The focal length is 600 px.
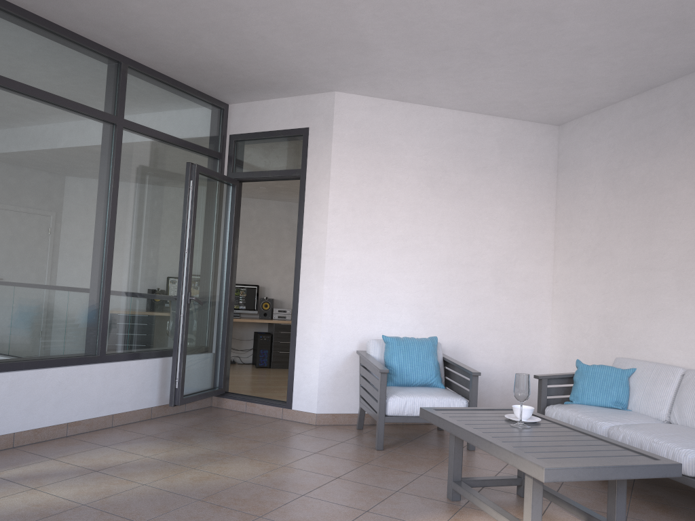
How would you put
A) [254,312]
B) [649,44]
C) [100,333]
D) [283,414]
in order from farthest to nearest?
[254,312], [283,414], [100,333], [649,44]

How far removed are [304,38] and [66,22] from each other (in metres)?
1.65

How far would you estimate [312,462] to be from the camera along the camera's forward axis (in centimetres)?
401

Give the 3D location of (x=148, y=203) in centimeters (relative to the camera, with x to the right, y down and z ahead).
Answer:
(-165, -48, 502)

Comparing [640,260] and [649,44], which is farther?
[640,260]

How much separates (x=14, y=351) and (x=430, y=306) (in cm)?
332

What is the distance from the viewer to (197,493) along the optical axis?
3.30 m

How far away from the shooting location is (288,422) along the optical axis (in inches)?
203

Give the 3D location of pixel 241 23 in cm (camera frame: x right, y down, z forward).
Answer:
(-71, -159, 402)

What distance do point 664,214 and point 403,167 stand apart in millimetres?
2147

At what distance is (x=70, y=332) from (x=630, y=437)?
12.7 feet

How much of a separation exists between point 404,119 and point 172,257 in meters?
2.41

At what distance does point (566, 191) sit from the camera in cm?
575

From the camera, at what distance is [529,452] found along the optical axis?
108 inches

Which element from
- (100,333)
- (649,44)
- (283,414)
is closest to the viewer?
(649,44)

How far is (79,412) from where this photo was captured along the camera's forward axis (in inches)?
173

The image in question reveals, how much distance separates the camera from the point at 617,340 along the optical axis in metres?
4.97

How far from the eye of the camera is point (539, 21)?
3755 millimetres

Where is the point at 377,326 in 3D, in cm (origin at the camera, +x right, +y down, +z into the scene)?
(26, 58, 532)

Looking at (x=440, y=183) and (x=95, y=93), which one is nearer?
(x=95, y=93)

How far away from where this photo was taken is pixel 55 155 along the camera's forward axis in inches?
167

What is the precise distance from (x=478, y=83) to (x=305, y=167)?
5.38 ft

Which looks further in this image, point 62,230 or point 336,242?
point 336,242
